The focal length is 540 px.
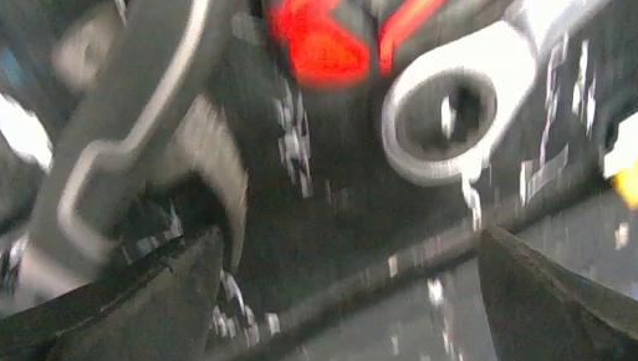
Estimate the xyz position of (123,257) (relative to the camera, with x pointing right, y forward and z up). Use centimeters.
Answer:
(-5.2, 14.9, -2.1)

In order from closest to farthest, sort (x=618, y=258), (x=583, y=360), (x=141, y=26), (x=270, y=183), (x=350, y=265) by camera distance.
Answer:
1. (x=583, y=360)
2. (x=141, y=26)
3. (x=270, y=183)
4. (x=350, y=265)
5. (x=618, y=258)

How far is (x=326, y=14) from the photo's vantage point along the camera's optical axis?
0.376 feet

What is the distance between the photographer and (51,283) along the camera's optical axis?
0.143 metres

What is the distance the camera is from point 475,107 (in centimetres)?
15.1

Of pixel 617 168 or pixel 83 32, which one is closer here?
pixel 83 32

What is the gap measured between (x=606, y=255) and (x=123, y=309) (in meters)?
0.177

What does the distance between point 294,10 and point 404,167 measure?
61 millimetres

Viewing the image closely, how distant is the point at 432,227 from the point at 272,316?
0.058m

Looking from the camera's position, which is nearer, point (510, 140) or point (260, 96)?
point (260, 96)

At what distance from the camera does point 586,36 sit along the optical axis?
14.7 centimetres

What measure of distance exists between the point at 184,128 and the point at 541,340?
0.307 ft

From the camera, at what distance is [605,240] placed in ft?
0.632

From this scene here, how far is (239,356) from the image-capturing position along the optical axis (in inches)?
7.07

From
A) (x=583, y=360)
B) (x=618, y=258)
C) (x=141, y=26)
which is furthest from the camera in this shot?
(x=618, y=258)

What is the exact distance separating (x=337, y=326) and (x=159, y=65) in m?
0.107

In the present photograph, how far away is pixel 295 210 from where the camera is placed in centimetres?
15.5

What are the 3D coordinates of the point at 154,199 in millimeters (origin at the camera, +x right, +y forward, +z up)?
(-42, 143, -5)

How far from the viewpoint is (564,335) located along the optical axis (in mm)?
87

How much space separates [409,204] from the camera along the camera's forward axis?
0.164m

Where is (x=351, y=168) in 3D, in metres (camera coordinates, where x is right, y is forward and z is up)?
(0.009, 0.152, 0.003)

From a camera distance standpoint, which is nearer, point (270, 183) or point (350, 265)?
point (270, 183)

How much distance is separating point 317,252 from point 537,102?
3.13 inches
